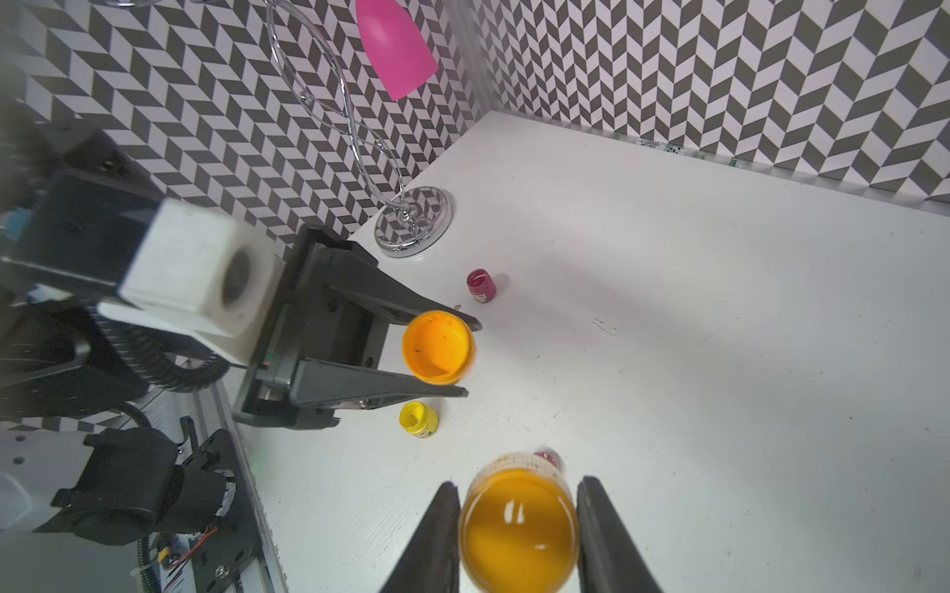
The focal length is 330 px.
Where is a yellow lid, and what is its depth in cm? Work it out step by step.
Position in the image: (437, 340)
Edges: (403, 347), (475, 347)
Size in the image = 475 - 403 = 72 px
Physical size ≈ 3.3 cm
Distance from the camera = focal length · physical size / size in the image = 330 · 3.3 / 72 = 15.1 cm
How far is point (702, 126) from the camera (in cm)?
46.1
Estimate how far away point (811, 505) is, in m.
0.257
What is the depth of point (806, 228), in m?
0.389
